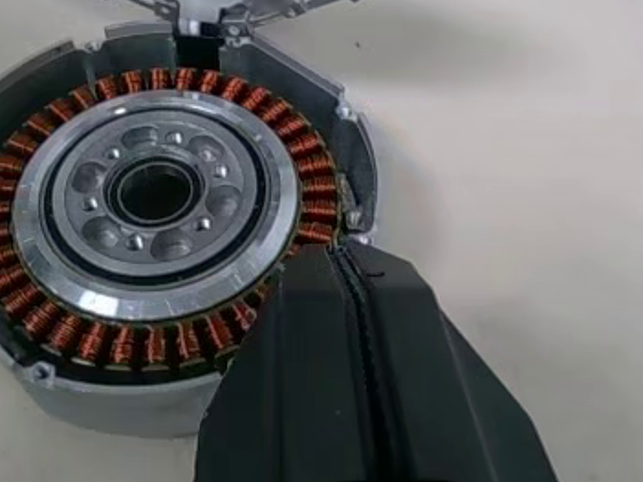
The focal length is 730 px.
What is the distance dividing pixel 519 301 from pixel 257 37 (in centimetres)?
8.5

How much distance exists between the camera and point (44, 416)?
14.7cm

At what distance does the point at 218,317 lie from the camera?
0.451 ft

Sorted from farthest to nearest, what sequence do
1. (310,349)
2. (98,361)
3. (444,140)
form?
(444,140) → (98,361) → (310,349)

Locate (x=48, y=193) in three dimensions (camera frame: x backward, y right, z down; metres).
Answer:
(-0.148, -0.057, -0.010)

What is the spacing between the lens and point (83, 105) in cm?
16.3

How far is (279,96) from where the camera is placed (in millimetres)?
171

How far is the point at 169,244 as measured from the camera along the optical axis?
144 millimetres

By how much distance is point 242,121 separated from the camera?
0.161 meters

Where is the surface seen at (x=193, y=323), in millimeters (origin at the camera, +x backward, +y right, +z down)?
(-136, -24, 15)

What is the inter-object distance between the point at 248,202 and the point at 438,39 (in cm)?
9.3

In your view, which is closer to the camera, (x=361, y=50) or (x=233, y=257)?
(x=233, y=257)

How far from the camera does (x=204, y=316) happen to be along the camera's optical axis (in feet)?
0.448

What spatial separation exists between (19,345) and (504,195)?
11.7 centimetres

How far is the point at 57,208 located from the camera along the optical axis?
14.5cm

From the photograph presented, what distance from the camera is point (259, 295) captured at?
14.1 centimetres

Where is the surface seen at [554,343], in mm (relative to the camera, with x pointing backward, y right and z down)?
(-162, 49, 22)

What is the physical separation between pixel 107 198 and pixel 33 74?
3.9 centimetres

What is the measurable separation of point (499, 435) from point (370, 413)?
0.038ft

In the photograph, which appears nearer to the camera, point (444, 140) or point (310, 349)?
point (310, 349)

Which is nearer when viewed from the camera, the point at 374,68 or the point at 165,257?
the point at 165,257

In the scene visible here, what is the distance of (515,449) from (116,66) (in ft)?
0.448

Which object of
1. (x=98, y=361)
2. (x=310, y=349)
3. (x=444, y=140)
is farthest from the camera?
(x=444, y=140)
